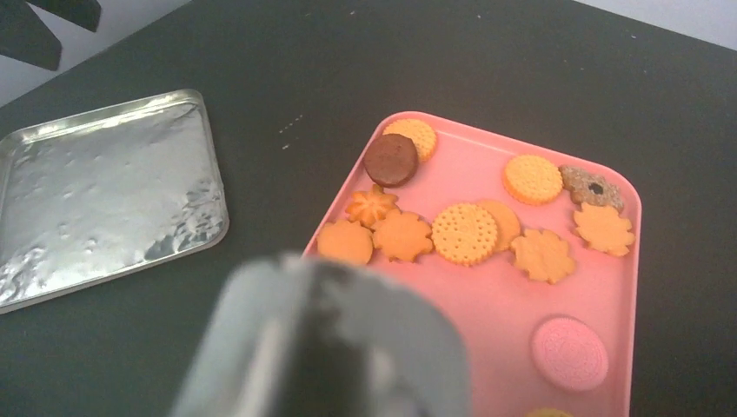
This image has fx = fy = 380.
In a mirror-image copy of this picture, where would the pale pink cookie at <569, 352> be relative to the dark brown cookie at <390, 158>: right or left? Left
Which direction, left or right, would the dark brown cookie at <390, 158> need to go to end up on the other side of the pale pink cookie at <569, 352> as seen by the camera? Right
